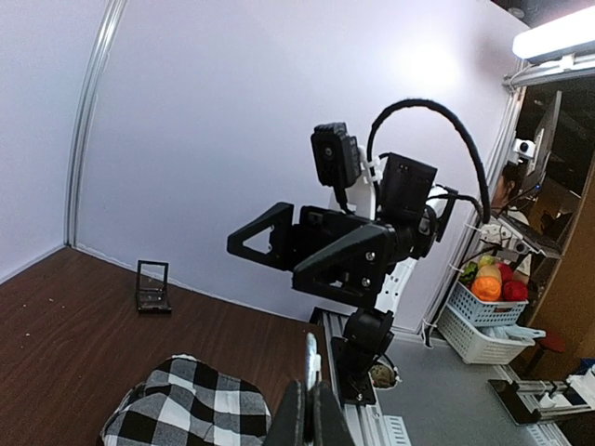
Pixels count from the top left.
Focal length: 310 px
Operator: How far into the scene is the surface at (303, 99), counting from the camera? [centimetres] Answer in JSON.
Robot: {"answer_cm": 64.4}
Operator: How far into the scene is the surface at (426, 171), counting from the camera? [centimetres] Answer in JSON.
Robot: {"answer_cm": 29.6}
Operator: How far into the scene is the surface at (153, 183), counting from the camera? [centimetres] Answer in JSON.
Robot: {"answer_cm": 68.9}
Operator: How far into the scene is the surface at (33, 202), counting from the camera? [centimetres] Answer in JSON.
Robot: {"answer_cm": 52.7}
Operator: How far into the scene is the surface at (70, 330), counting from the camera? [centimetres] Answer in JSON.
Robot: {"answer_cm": 42.3}
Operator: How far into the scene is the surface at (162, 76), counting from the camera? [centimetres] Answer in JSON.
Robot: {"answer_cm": 61.9}
